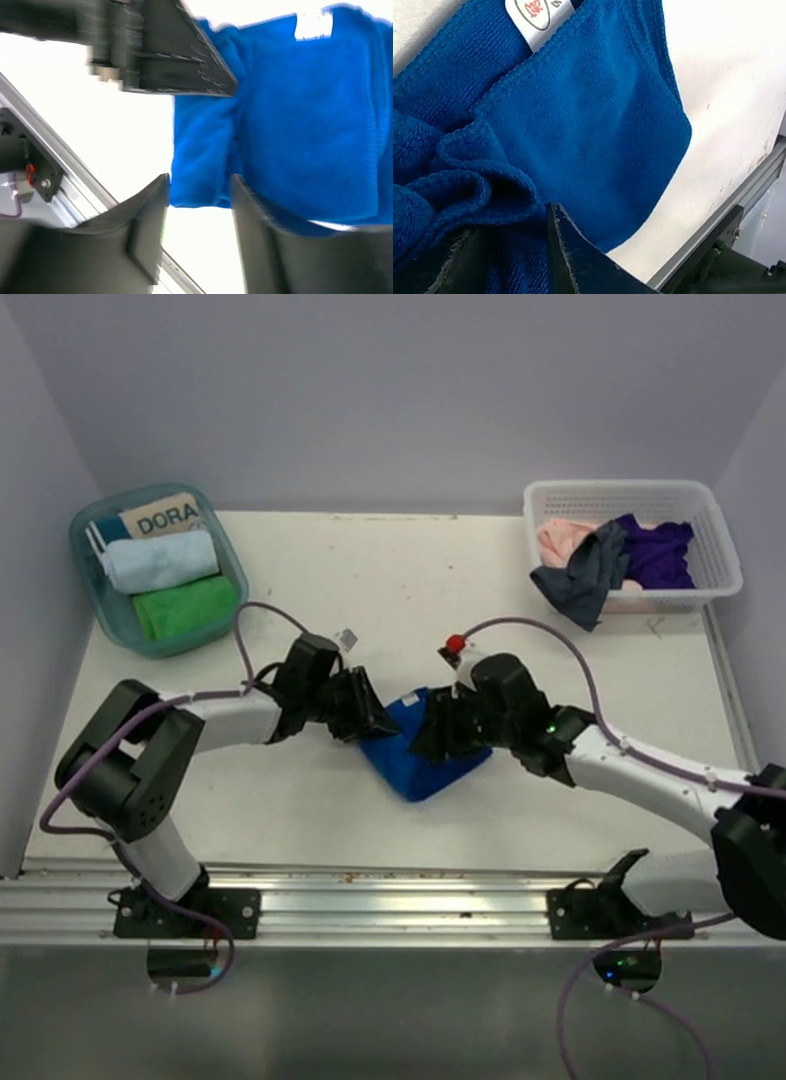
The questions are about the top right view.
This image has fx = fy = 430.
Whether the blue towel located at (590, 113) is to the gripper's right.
Yes.
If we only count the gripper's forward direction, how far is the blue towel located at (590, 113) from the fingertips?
5.2 cm.
